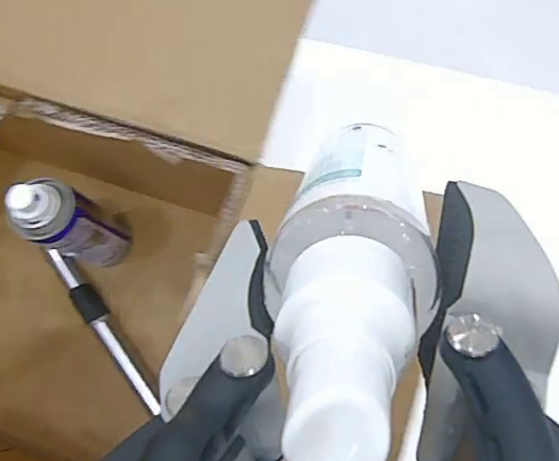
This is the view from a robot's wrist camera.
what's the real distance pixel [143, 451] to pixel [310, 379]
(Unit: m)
Just about 0.026 metres.

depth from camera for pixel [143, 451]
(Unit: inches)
Maybe 3.2 inches.

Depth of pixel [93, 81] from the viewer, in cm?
It's roughly 31.2 centimetres from the lens.

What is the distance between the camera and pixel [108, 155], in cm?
Its depth is about 37.6 centimetres.

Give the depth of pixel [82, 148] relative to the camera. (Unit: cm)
I'd estimate 38.1 centimetres.

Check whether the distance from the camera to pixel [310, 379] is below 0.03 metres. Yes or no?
No.

